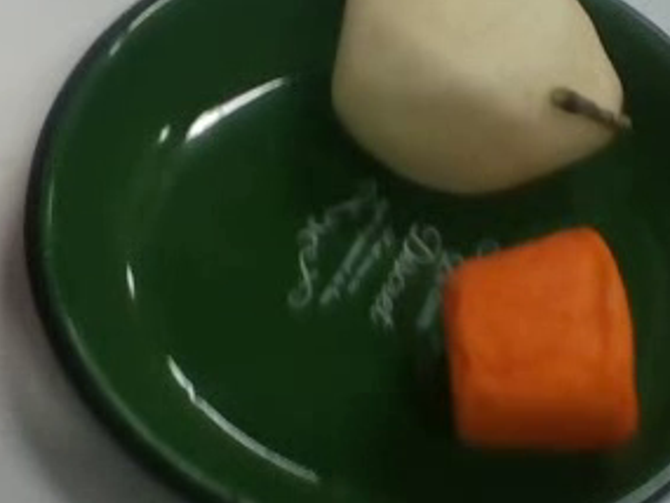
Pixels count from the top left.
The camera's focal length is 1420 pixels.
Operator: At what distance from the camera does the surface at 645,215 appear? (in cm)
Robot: The depth is 45.7 centimetres.
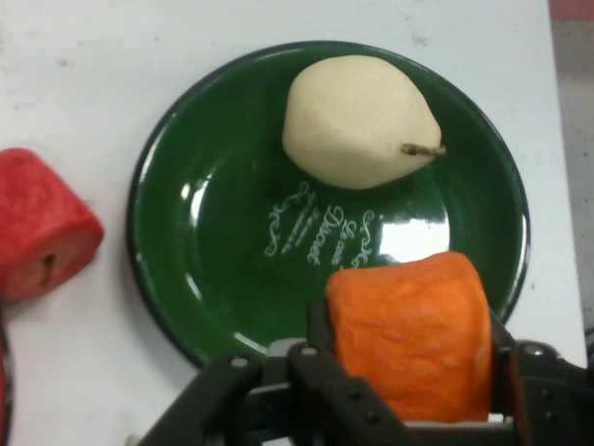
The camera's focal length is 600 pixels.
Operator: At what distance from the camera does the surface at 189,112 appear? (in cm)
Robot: The depth is 34.8 centimetres.
